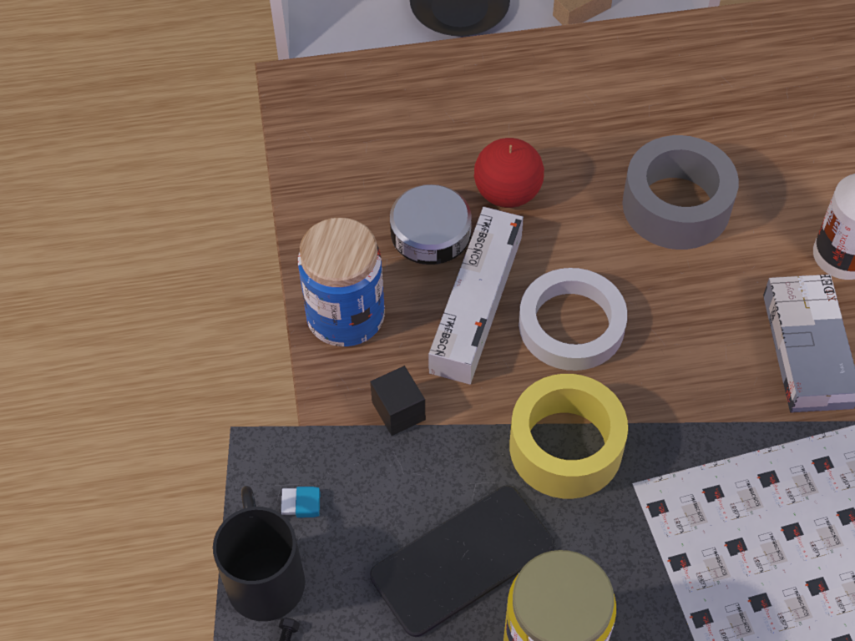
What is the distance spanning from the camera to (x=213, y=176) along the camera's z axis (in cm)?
259.9

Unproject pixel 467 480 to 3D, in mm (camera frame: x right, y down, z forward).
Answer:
(38, 152, 1312)

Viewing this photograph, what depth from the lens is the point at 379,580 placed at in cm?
125.0

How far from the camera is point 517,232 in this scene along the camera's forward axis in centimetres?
141.8

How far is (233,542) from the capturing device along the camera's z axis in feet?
4.037

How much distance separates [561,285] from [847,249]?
11.35 inches

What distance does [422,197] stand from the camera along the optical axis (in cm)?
144.8

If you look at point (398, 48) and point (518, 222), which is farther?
point (398, 48)

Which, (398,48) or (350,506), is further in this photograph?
(398,48)

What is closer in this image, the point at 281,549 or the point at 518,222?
the point at 281,549

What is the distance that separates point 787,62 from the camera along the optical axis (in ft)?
5.220

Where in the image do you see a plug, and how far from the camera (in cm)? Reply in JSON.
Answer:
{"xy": [301, 502], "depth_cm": 128.6}

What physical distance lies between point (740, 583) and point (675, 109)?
56.3cm

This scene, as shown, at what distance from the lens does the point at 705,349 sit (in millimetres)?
1387

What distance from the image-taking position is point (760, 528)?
1.282m

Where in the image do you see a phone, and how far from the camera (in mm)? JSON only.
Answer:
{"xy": [460, 560], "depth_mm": 1260}

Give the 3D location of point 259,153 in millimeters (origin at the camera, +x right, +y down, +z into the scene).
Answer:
(-320, -318, 2628)

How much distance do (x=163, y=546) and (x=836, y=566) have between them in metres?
1.237

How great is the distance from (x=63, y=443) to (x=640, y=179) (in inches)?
48.95
